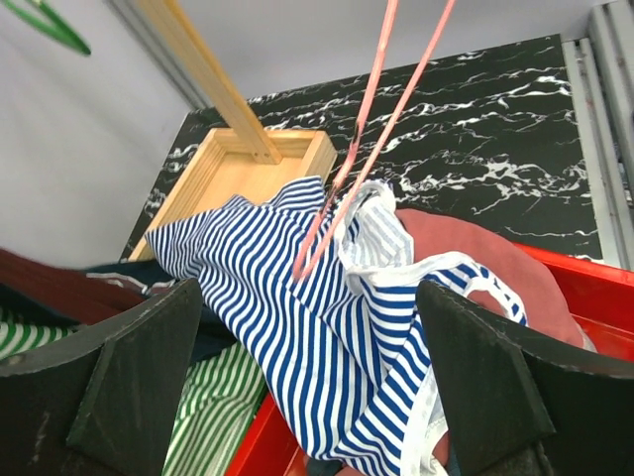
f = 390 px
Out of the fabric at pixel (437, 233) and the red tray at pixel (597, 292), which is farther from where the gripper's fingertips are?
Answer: the red tray
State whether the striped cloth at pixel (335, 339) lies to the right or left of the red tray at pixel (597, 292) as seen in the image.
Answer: left
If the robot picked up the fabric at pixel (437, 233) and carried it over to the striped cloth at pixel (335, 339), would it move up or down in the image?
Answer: down
